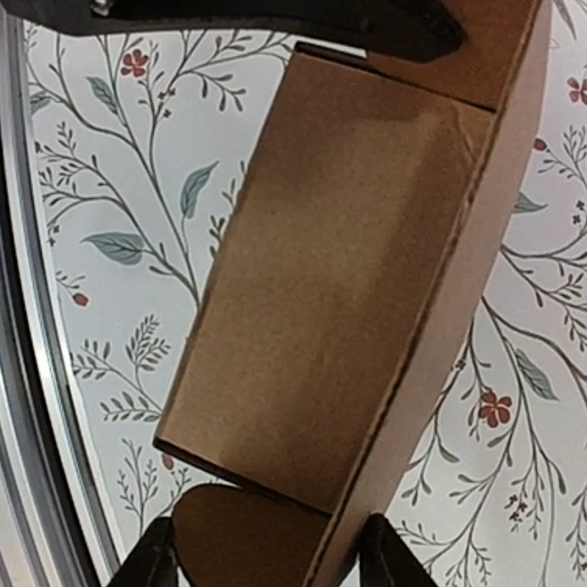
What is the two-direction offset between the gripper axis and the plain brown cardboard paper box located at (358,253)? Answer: right by 2.1 centimetres and up by 4.0 centimetres
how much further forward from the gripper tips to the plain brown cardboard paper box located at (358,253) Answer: 4.7 centimetres
